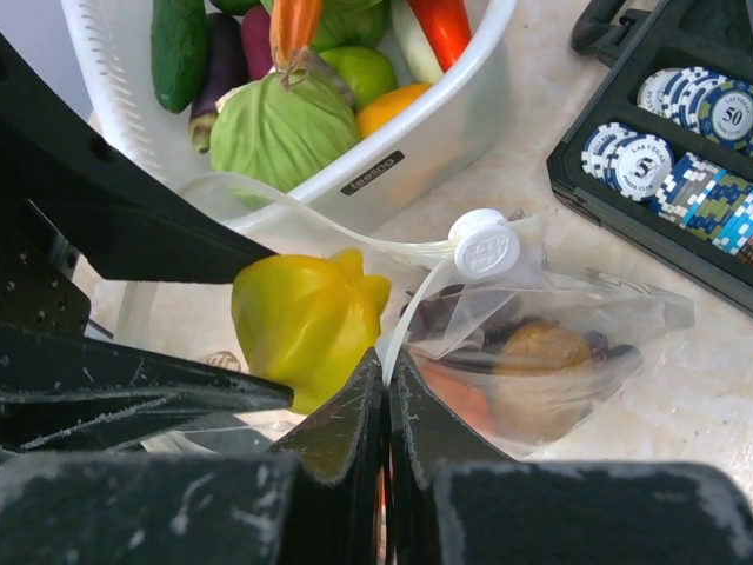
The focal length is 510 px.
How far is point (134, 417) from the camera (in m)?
0.154
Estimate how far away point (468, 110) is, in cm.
31.3
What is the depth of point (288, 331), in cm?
16.5
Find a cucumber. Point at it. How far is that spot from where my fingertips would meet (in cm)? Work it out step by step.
Where the fingertips would meet: pixel (387, 356), depth ≈ 14.9 cm
Cucumber: pixel (181, 30), depth ≈ 41.3 cm
Forward = object depth - fingertip depth = 41.3 - 14.9 = 26.4 cm
Right of the fingertips ≈ -17.6 cm
Down from the fingertips ≈ -23.0 cm
Straight-line distance = √(forward² + right² + down²) = √(26.4² + (-17.6)² + (-23.0)²) = 39.2 cm
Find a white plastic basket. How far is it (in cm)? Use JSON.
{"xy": [440, 134], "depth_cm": 31.6}
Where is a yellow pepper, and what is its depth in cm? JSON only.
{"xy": [308, 303], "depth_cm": 16.4}
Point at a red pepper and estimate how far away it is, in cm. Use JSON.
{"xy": [454, 35], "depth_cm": 33.2}
